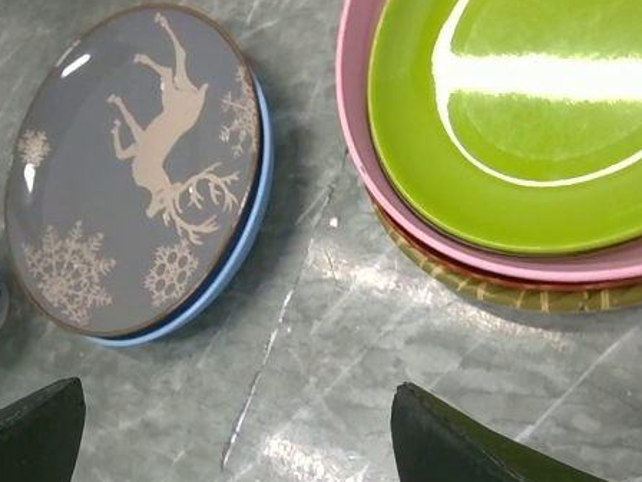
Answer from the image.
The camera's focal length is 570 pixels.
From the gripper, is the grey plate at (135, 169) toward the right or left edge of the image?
Left.
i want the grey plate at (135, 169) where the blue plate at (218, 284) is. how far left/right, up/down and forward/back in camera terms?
Right by 5.9 cm, then down by 8.0 cm, then back by 6.6 cm.
